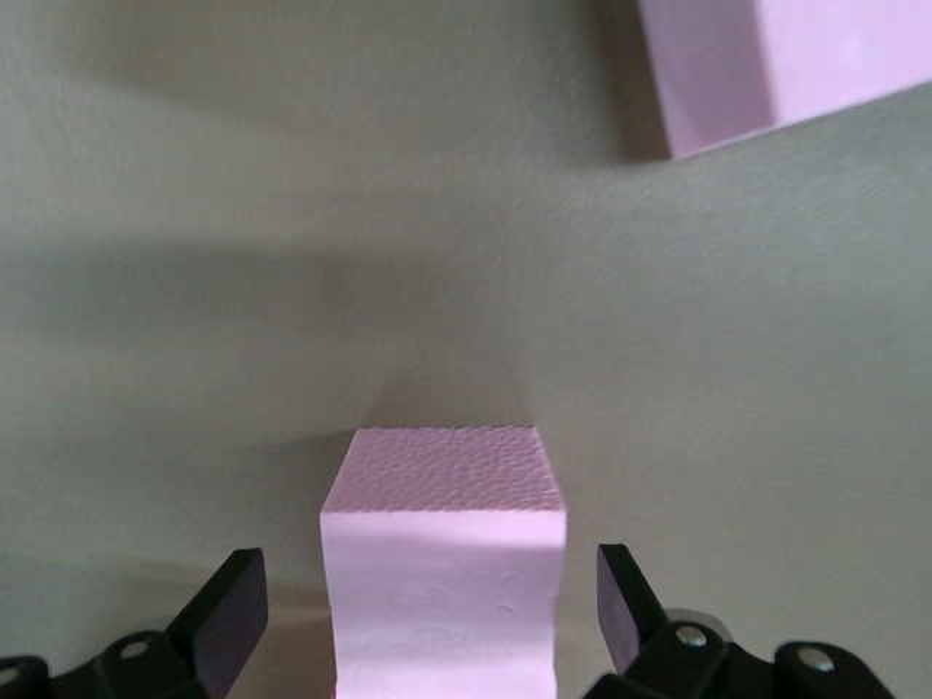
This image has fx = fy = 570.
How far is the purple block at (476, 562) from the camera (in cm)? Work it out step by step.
Actual size ≈ 5.5 cm
Endpoints: (325, 562), (561, 562)
Apparent size = 561 - 325 = 236 px
Distance = focal length × actual size / apparent size = 570 × 5.5 / 236 = 13.3 cm
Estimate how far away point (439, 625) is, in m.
0.13
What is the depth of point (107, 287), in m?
0.18
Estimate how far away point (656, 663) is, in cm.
9.6
